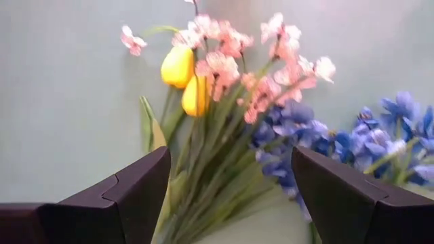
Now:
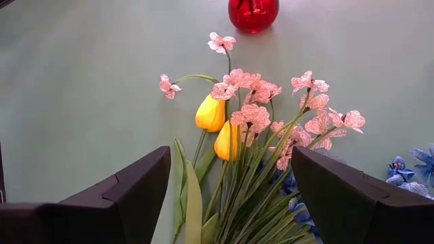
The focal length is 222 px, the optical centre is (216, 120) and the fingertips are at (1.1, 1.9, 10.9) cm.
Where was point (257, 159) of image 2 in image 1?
[224, 112]
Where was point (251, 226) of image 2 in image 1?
[219, 179]
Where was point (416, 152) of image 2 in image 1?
[384, 102]
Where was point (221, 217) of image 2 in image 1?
[189, 171]
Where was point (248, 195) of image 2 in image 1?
[216, 149]
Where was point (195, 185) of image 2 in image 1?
[162, 143]
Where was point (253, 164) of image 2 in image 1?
[221, 118]
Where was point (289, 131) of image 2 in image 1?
[259, 82]
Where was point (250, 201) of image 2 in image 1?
[219, 155]
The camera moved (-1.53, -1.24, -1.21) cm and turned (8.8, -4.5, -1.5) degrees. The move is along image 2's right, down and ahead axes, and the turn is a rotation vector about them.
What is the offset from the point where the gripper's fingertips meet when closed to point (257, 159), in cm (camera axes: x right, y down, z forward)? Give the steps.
Match in image 1: (224, 112)
Lens distortion: small
Corrected for the turn = (224, 112) rotated by (-8.8, 4.5, 1.5) degrees = (241, 147)
Parallax in x = 241 - 257 = -16 px
Pixels from centre = 241 - 216 = 25 px
Depth = (focal length × move right - pixels from centre × move ahead) / parallax = (222 × (-1.53) - 25 × (-1.21)) / (-16) = (-339.66 - (-30.25)) / (-16) = -309.41 / (-16) = 19.3 cm
Right of the camera = (x - centre x) × depth / focal length = (257 - 216) × 19.3 / 222 = 3.6 cm
Down from the camera = (y - centre y) × depth / focal length = (159 - 120) × 19.3 / 222 = 3.4 cm
From the fingertips = (right, down, depth) - fingertips = (3.6, 3.4, 19.3) - (1.1, 1.9, 10.9) = (2.5, 1.5, 8.4) cm
If I closed now, would that point be between the fingertips? no
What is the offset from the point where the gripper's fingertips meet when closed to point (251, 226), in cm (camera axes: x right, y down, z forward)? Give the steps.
Match in image 1: (219, 179)
Lens distortion: small
Corrected for the turn = (219, 179) rotated by (-8.8, 4.5, 1.5) degrees = (235, 218)
Parallax in x = 235 - 251 = -16 px
Pixels from centre = 235 - 216 = 19 px
Depth = (focal length × move right - pixels from centre × move ahead) / parallax = (222 × (-1.53) - 19 × (-1.21)) / (-16) = (-339.66 - (-22.99)) / (-16) = -316.67 / (-16) = 19.8 cm
Right of the camera = (x - centre x) × depth / focal length = (251 - 216) × 19.8 / 222 = 3.1 cm
Down from the camera = (y - centre y) × depth / focal length = (226 - 120) × 19.8 / 222 = 9.5 cm
From the fingertips = (right, down, depth) - fingertips = (3.1, 9.5, 19.8) - (1.1, 1.9, 10.9) = (2.0, 7.6, 8.9) cm
If I closed now, would that point be between the fingertips? no
